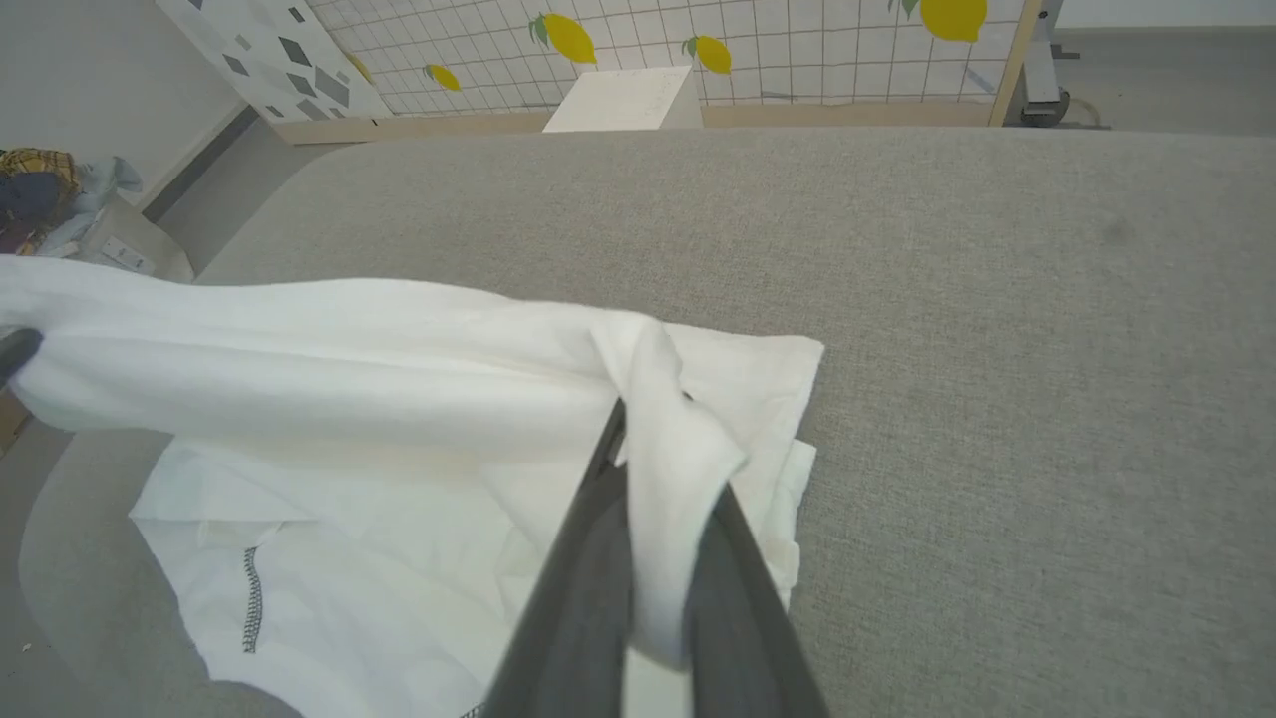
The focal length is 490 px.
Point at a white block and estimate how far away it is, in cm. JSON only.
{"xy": [618, 98], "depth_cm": 83.8}
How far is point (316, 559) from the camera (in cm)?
23.9
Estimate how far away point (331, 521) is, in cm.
24.2
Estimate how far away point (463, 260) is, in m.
0.34
